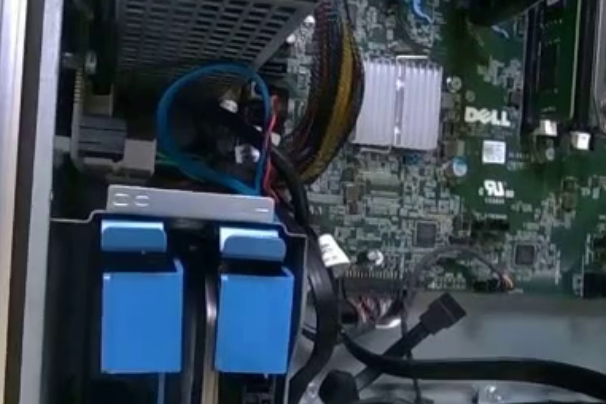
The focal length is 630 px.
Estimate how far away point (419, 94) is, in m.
0.308
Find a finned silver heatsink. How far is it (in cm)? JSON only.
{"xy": [400, 113], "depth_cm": 30.7}
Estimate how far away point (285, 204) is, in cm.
23.3
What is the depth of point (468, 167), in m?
0.323
